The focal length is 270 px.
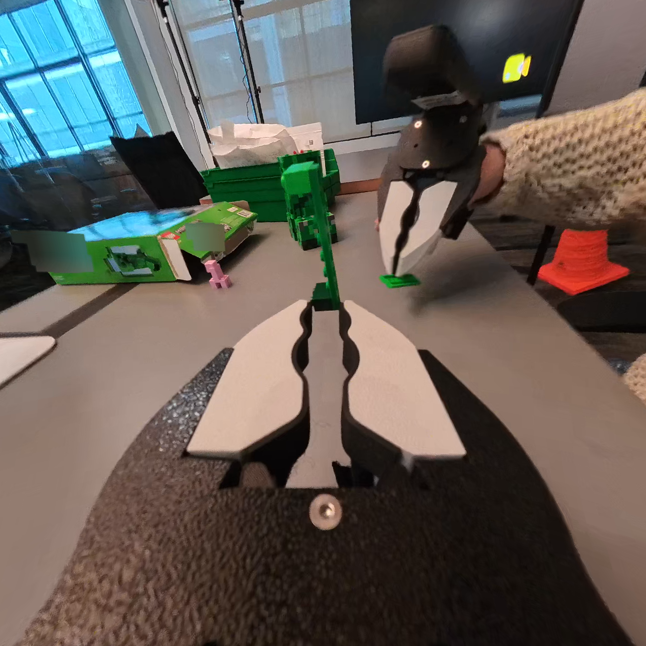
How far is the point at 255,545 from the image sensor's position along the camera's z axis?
0.149 feet

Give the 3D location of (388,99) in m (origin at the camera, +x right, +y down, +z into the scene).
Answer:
(0.555, -1.883, 2.286)

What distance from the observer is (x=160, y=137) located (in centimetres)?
133.3

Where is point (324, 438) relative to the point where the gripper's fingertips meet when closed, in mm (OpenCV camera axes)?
(1, 87, 40)

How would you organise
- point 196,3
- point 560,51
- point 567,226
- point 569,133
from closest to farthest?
point 569,133 < point 567,226 < point 560,51 < point 196,3

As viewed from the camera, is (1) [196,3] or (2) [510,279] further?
(1) [196,3]

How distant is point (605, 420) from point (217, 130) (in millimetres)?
755

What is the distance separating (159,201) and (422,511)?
151.0 centimetres

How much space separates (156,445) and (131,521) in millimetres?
16

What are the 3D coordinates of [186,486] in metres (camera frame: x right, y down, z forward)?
(-0.028, 0.034, 0.056)

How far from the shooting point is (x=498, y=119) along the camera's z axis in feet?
10.553

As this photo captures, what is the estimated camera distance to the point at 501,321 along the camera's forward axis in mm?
259

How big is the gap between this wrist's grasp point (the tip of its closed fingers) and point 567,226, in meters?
0.324

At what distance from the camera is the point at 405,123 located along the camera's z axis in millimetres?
3405

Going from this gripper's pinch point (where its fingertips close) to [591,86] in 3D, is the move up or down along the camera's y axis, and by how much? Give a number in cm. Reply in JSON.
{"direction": "up", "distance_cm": 62.5}

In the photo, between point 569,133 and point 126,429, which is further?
point 569,133

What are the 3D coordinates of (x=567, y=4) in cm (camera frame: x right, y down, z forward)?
(169.0, -219.6, 187.1)

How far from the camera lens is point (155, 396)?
23.6 centimetres

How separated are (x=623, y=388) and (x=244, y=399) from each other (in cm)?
25.2

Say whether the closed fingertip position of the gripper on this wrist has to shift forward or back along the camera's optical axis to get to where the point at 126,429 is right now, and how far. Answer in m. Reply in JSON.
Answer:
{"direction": "forward", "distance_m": 0.066}

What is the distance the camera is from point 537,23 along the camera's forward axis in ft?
6.365

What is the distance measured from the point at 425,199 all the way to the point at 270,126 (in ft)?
1.546

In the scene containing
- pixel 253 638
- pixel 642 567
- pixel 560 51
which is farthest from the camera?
pixel 560 51

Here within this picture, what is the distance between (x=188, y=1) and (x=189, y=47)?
0.384m

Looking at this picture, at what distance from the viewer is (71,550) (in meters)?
0.147

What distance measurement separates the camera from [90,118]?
3.862 meters

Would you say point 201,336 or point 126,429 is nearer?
point 126,429
